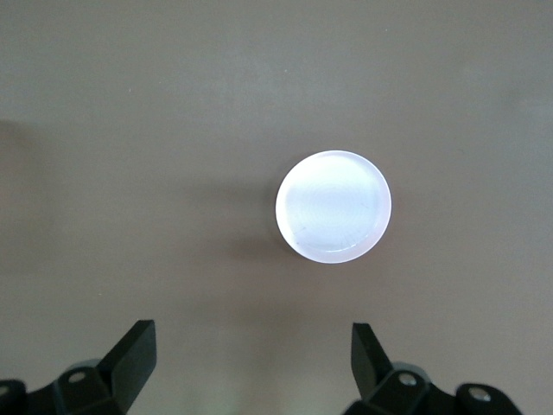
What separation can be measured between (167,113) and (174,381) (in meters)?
0.49

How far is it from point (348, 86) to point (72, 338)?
65.1cm

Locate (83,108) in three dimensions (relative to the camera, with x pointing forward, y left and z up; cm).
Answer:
(52.0, 30.6, 15.7)

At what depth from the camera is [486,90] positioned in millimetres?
516

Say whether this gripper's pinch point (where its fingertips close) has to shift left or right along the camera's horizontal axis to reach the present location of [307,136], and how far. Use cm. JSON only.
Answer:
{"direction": "right", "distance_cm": 5.6}

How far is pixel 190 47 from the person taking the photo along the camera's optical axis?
19.74 inches

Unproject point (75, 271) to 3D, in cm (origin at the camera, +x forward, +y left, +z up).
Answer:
(57.7, 35.3, -11.0)

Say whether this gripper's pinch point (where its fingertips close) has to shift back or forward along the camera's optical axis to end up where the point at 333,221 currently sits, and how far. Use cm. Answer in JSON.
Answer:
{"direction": "forward", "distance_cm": 39.3}

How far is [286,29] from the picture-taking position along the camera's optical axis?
1.631 ft

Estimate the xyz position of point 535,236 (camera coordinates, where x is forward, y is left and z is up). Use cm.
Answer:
(56.7, -43.9, -4.7)

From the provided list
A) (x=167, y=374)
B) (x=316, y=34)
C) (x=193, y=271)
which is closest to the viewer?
(x=316, y=34)

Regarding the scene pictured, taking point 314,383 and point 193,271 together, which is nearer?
point 193,271

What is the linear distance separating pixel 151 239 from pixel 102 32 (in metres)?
0.33

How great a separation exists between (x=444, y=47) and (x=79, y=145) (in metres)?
0.59

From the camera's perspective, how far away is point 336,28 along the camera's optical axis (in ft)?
1.63

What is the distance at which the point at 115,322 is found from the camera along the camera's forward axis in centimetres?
59.8

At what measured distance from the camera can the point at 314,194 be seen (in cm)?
54.7

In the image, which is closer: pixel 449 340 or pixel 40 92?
pixel 40 92

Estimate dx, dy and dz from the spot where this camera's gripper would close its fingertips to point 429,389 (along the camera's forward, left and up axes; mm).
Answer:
(-63, -57, 5)

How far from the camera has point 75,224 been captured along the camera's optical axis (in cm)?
55.9

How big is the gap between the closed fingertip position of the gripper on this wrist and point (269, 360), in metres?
0.50

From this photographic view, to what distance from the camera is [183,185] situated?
54.6 centimetres

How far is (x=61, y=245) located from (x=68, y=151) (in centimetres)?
16.2

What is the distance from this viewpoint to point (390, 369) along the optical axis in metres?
0.12

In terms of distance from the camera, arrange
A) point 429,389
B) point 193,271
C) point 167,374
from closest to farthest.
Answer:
point 429,389
point 193,271
point 167,374

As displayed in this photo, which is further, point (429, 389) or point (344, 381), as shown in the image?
point (344, 381)

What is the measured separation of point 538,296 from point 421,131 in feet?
1.22
